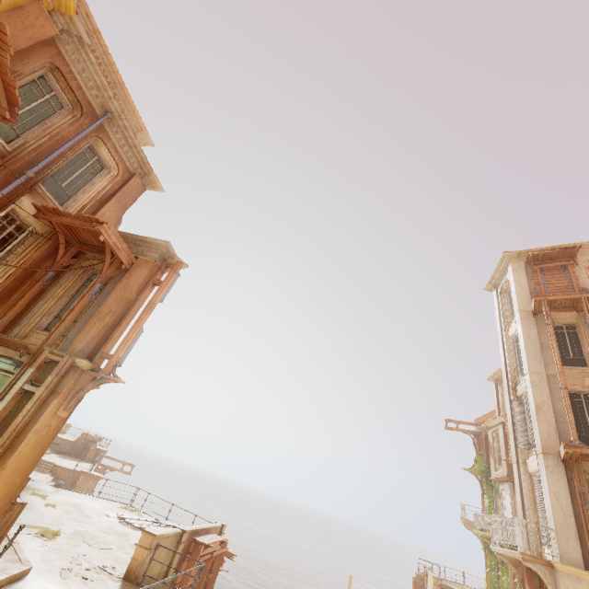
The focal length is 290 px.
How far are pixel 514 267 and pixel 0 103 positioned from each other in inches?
973

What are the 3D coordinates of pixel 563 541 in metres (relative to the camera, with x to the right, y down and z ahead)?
(10.37, 9.52, 11.34)

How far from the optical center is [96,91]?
34.4 feet

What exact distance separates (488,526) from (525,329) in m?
15.3

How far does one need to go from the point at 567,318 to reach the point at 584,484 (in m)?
8.21

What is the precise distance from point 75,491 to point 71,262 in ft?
49.8

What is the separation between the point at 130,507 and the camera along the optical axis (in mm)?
18344

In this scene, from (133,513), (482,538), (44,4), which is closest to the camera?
(44,4)

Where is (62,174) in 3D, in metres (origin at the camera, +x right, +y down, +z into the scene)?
(-8.23, -4.25, 10.43)

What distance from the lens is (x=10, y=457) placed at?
689 cm

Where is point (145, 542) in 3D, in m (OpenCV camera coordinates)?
(-4.60, 7.68, 9.12)

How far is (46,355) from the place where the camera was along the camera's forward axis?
802cm

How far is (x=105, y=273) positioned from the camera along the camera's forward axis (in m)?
9.73

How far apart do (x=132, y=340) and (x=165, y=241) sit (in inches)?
140

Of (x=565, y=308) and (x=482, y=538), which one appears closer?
(x=565, y=308)

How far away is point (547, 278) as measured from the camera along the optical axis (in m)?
17.8

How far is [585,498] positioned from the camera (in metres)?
11.6

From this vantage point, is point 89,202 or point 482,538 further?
point 482,538

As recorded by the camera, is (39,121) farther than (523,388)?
No

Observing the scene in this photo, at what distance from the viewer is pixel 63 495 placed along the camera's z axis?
51.4 feet

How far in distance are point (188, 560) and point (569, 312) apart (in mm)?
22036

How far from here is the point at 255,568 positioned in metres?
49.2

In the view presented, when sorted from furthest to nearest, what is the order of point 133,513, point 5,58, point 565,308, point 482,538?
point 482,538, point 133,513, point 565,308, point 5,58
